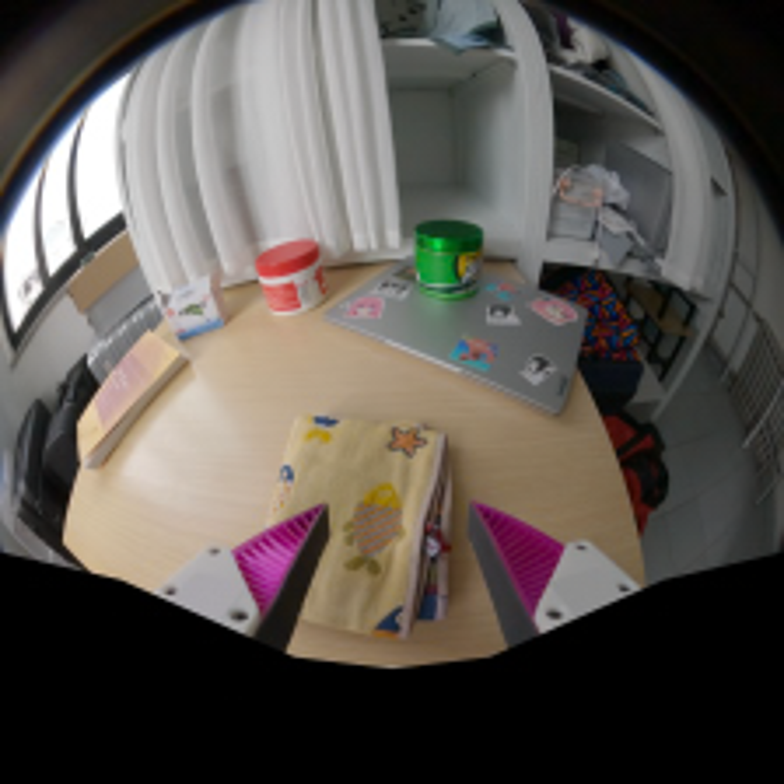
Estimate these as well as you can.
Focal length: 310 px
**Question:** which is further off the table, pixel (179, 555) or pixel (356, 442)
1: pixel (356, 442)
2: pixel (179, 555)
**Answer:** 1: pixel (356, 442)

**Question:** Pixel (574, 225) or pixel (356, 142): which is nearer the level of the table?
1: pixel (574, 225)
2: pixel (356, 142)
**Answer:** 1: pixel (574, 225)

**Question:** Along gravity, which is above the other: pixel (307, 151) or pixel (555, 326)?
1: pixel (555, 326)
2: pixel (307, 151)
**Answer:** 2: pixel (307, 151)

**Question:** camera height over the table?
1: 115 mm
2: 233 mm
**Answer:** 2: 233 mm

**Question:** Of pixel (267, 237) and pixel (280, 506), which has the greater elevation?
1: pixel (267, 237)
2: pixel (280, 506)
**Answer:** 1: pixel (267, 237)

